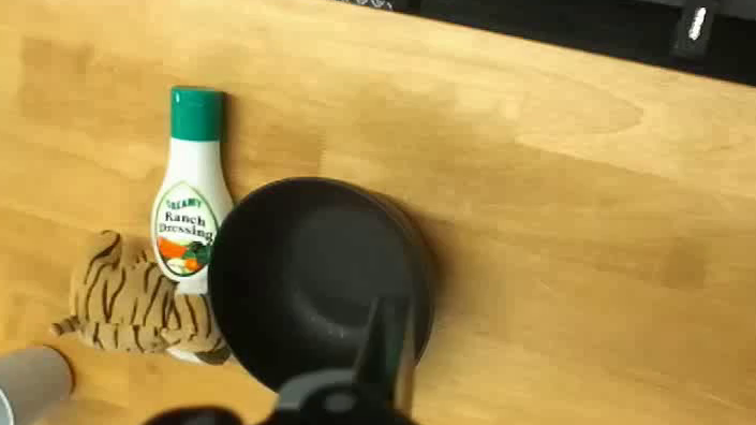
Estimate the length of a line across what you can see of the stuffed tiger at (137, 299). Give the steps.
Physical span ≈ 11.0 cm
Edge pixels: (71, 279), (215, 324)
Apparent span = √((215 - 71)² + (324 - 279)²) = 151 px
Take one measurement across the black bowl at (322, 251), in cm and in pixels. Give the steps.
Physical span ≈ 16.8 cm
Edge pixels: (210, 300), (427, 252)
Apparent span = √((427 - 210)² + (300 - 252)²) = 222 px
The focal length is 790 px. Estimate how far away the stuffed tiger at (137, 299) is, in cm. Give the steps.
Depth = focal length · physical span / apparent span = 790 · 11.0 / 151 = 57.5 cm
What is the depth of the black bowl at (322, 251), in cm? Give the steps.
Depth = focal length · physical span / apparent span = 790 · 16.8 / 222 = 59.8 cm
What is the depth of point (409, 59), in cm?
57.0
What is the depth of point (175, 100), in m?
0.577
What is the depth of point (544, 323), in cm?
59.5
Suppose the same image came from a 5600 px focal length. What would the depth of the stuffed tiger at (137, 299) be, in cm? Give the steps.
Depth = focal length · physical span / apparent span = 5600 · 11.0 / 151 = 407.9 cm
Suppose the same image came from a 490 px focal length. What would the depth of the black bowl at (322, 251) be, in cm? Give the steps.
Depth = focal length · physical span / apparent span = 490 · 16.8 / 222 = 37.1 cm
